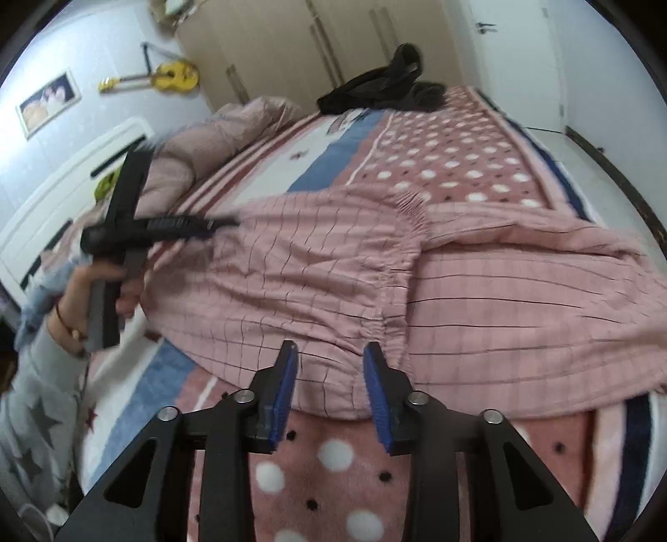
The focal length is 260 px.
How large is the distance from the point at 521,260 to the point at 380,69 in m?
0.871

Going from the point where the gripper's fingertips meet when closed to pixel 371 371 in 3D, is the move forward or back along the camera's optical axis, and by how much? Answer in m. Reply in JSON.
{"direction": "back", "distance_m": 0.032}

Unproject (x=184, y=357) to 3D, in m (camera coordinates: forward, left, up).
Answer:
(0.199, 0.129, -0.066)

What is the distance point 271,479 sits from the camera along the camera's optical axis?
0.107 m

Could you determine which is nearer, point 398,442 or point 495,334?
point 398,442

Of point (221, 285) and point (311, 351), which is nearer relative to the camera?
point (311, 351)

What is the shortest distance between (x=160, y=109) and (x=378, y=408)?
2404mm

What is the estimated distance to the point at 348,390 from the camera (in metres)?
0.126

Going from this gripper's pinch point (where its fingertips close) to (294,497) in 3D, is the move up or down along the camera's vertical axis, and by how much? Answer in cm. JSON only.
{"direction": "down", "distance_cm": 7.4}

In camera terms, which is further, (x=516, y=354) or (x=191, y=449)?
(x=516, y=354)

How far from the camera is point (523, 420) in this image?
84mm

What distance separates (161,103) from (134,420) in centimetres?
234.7

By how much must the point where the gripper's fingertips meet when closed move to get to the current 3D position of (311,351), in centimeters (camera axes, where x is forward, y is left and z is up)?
(1.8, 1.1, -0.3)

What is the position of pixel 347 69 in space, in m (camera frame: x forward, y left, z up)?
(1.308, -0.132, 1.472)

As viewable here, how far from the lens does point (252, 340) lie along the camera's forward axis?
0.563 ft

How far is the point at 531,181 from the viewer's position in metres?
0.204

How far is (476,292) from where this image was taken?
135 millimetres

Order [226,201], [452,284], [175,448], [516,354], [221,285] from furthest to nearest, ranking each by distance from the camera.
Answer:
[226,201], [221,285], [452,284], [516,354], [175,448]

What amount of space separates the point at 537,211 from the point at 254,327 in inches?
10.10

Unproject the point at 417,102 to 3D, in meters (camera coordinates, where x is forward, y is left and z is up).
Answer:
(0.491, -0.223, 0.448)

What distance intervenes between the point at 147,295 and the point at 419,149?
42.6 centimetres

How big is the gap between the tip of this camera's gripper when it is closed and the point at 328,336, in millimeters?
19

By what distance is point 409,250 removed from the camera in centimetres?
15.9

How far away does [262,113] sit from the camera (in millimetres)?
825

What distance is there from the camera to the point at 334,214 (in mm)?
203

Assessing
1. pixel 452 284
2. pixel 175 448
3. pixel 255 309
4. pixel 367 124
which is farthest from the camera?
pixel 367 124

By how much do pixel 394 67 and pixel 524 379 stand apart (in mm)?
755
